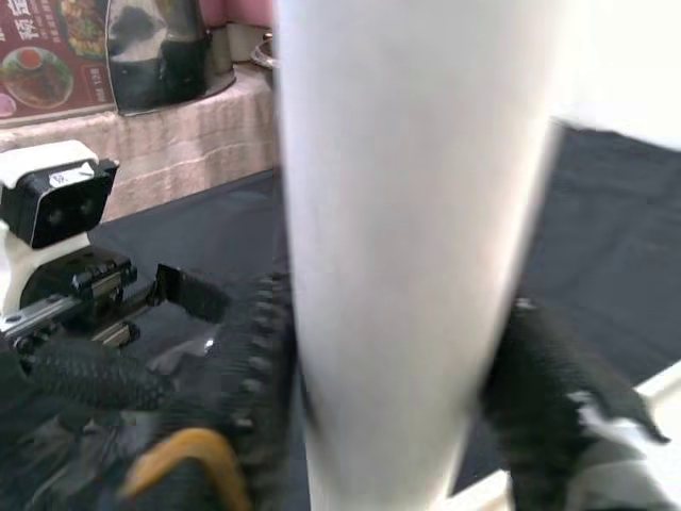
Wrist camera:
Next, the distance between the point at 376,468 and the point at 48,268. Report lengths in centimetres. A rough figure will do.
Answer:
20 cm
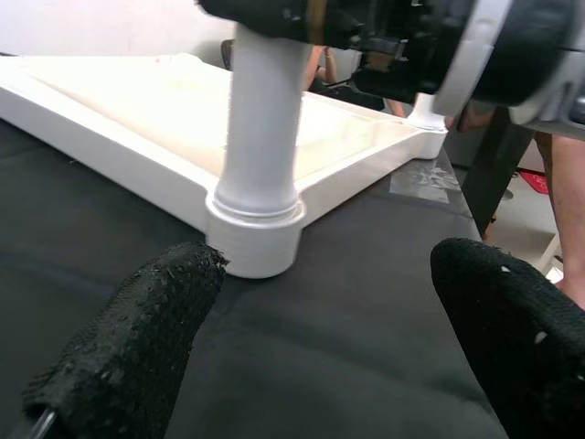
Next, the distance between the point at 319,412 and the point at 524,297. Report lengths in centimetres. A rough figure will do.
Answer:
14 cm
